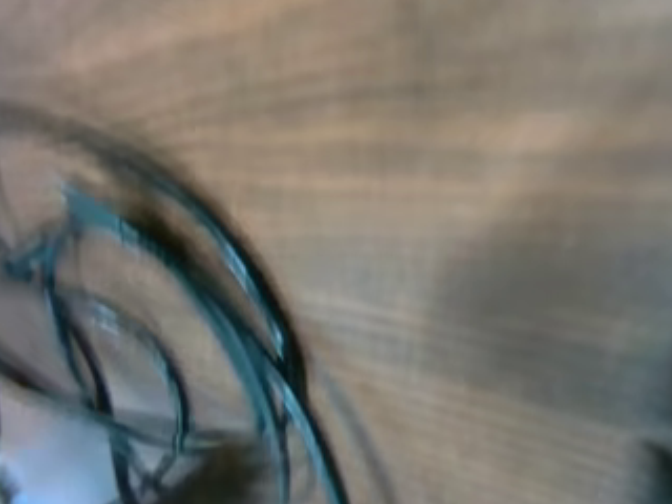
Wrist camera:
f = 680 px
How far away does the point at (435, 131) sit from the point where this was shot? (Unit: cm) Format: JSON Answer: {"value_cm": 10.3}
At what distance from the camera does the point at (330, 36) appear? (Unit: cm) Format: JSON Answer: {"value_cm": 11.0}
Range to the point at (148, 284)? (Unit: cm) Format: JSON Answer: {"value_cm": 22.6}
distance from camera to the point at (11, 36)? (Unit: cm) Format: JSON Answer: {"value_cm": 20.5}
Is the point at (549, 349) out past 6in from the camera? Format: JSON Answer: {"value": false}
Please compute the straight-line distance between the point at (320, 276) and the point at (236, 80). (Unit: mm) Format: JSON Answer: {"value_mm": 44}
